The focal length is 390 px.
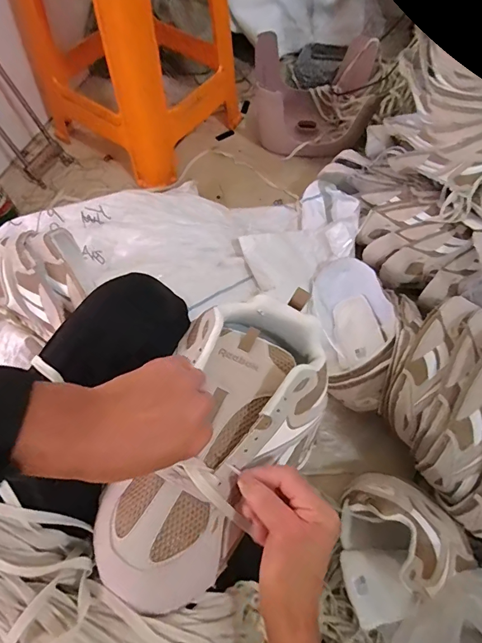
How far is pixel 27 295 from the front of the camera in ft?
1.839

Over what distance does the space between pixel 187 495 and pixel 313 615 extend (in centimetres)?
11.6

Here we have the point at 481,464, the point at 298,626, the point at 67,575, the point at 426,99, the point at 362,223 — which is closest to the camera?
the point at 298,626

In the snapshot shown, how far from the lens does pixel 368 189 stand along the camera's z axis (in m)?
0.857

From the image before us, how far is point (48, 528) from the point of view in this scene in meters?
0.304

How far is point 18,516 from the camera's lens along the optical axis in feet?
0.958

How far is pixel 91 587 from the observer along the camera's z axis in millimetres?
293

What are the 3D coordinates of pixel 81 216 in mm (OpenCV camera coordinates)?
(-304, -201, 748)

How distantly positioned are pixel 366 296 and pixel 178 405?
22.45 inches

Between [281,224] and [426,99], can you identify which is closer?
[426,99]

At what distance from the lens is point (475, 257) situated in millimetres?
719

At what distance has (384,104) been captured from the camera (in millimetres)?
986

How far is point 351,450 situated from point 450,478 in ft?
0.625

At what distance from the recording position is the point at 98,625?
26.8 cm

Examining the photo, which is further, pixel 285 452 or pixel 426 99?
pixel 426 99

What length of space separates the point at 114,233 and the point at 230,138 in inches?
19.04

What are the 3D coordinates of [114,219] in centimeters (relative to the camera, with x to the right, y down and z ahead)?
(-24.2, -19.6, 75.3)

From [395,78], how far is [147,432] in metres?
1.071

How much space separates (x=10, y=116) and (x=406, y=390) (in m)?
1.107

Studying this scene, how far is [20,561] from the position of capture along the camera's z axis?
11.42 inches

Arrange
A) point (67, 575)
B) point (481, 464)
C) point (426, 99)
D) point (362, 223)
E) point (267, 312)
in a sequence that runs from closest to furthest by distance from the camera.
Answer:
point (67, 575) < point (267, 312) < point (481, 464) < point (426, 99) < point (362, 223)

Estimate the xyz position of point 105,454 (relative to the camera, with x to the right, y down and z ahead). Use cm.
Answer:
(-7.5, 7.4, 21.9)
